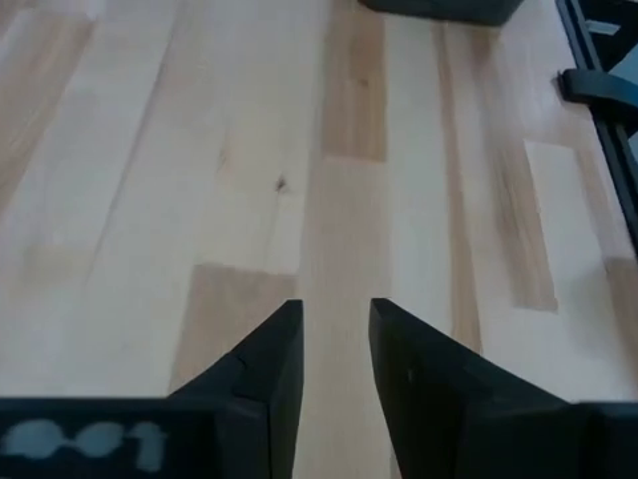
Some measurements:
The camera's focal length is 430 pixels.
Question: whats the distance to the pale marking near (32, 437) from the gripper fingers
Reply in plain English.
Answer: Straight-line range from the fingertips to the pale marking near (32, 437): 8.1 centimeters.

